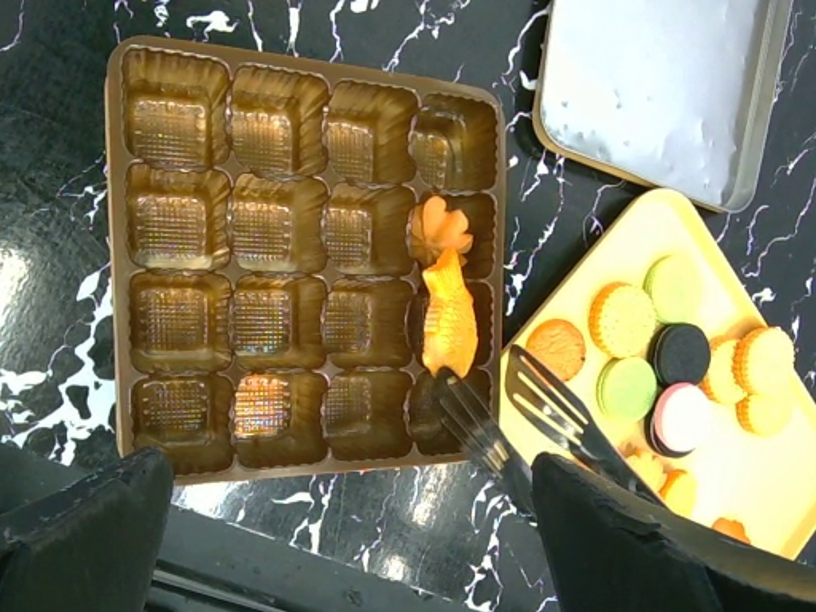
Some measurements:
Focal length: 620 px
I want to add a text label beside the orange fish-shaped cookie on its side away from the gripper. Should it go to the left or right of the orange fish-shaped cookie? Right.
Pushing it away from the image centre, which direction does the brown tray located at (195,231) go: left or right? Left.
